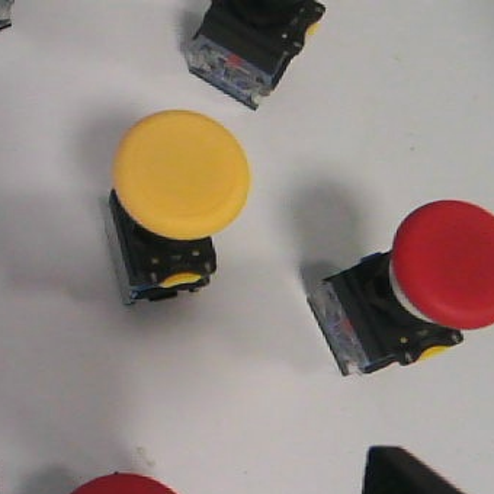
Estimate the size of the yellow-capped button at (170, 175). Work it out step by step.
True size ~ 3.9 cm
Edges: (114, 175), (249, 175)
Size in the image = 249 - 114 = 135 px
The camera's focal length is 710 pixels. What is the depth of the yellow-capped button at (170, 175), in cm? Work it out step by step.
Depth = focal length * true size / size in the image = 710 * 3.9 / 135 = 20.5 cm
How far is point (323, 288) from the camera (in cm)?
25.7
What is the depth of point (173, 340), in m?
0.266
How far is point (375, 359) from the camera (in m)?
0.238
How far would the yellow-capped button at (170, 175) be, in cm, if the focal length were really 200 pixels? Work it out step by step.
Depth = focal length * true size / size in the image = 200 * 3.9 / 135 = 5.8 cm
